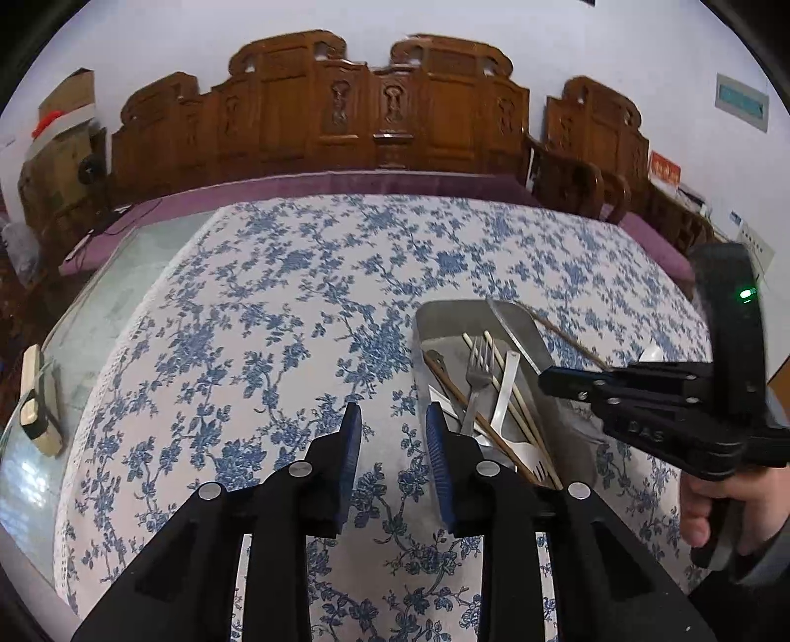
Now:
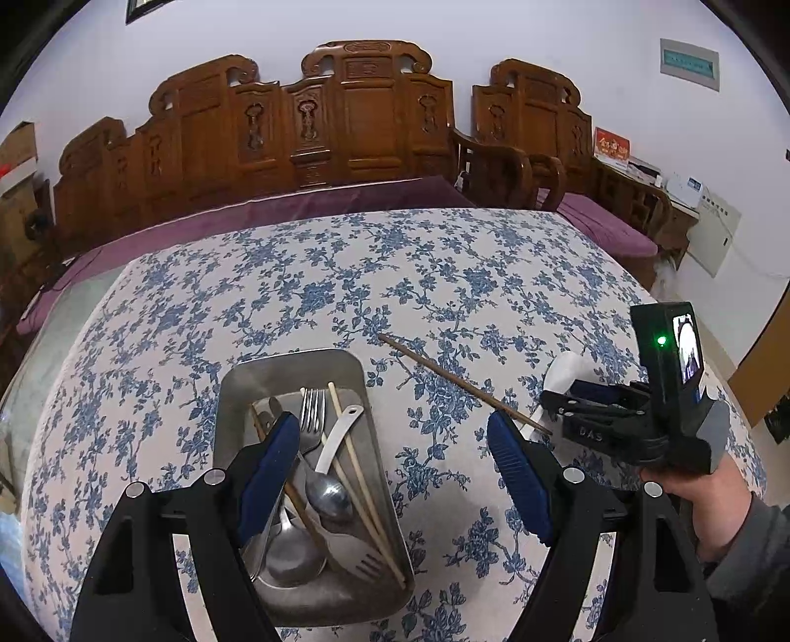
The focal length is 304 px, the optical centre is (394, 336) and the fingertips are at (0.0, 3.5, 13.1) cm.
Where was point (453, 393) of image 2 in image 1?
[573, 353]
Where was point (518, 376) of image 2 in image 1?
[612, 349]
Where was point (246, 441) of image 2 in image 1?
[423, 374]
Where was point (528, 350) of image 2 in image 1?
[616, 331]
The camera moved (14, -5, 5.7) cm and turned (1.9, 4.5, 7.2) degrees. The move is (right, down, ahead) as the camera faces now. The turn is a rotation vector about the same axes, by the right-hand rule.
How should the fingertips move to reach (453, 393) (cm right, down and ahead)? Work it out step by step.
In image 1: (573, 353)
Lens distortion: too large to triangulate
Depth by eye ~ 28.8 cm
Right of the camera ~ 5.7 cm
Down from the camera ~ 5.6 cm
From the fingertips = (right, down, depth) - fingertips = (5.7, 5.6, 28.8) - (0.0, 3.5, 13.1) = (5.7, 2.1, 15.7) cm
Is that point where the fingertips would close? no
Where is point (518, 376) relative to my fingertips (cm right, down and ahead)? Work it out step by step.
In image 1: (612, 349)
Lens distortion: too large to triangulate
Depth by eye ~ 30.2 cm
Right of the camera ~ 13.1 cm
Down from the camera ~ 4.3 cm
From the fingertips = (right, down, depth) - fingertips = (13.1, 4.3, 30.2) - (0.0, 3.5, 13.1) = (13.1, 0.8, 17.1) cm
Is that point where the fingertips would close? no
